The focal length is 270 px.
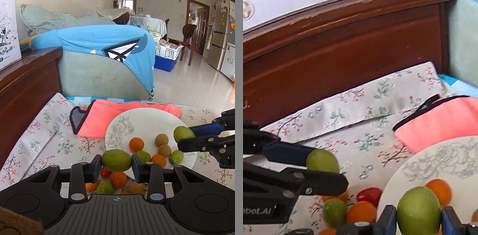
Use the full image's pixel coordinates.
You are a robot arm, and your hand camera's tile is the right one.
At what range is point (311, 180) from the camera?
0.171 meters

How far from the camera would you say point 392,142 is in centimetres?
37.4

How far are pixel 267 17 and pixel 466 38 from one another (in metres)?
0.347

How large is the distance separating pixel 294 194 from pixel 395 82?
344 millimetres

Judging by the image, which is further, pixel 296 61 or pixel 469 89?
pixel 469 89

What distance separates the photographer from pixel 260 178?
150 millimetres

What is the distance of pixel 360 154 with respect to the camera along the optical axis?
36.5cm

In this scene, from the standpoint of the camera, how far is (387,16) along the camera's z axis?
42.9 centimetres

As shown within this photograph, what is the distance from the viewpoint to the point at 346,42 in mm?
425

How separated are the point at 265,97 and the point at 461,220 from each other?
33.3 centimetres

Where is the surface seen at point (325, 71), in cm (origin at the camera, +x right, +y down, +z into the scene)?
(-5.7, -7.4, 43.4)

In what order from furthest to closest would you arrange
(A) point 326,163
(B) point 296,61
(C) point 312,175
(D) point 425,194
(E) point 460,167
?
(B) point 296,61, (E) point 460,167, (A) point 326,163, (C) point 312,175, (D) point 425,194

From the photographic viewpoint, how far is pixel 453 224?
9.8 centimetres

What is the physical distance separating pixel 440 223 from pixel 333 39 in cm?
34.6

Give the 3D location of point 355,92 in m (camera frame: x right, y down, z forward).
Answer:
(-0.009, -0.041, 0.445)

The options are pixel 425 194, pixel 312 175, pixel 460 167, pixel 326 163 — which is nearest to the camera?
pixel 425 194

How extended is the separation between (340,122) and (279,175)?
0.886ft

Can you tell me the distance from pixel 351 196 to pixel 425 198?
18.8cm

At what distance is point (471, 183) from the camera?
0.879 ft

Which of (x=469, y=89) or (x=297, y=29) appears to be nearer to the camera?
(x=297, y=29)

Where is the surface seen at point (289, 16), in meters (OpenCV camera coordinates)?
(-0.120, -0.165, 0.415)

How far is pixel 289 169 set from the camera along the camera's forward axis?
169 mm
